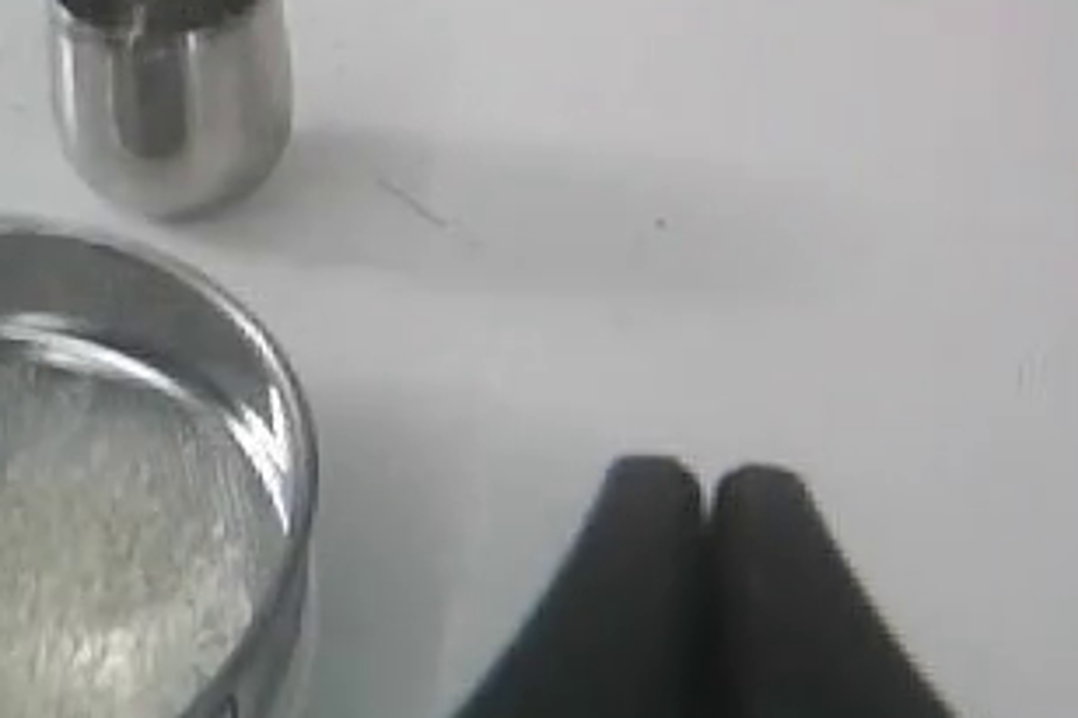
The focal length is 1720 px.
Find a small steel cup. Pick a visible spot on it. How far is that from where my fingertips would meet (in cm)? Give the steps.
Where the fingertips would meet: at (698, 596), depth ≈ 12.0 cm
Small steel cup: at (169, 47), depth ≈ 54.7 cm
Ahead = object depth − fingertip depth = 54.7 − 12.0 = 42.7 cm
Right of the fingertips ≈ -16.9 cm
Down from the fingertips ≈ -6.0 cm
Total distance = √(ahead² + right² + down²) = √(42.7² + (-16.9)² + (-6.0)²) = 46.3 cm
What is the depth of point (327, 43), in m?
0.69
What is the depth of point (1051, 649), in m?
0.48
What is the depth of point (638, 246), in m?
0.60
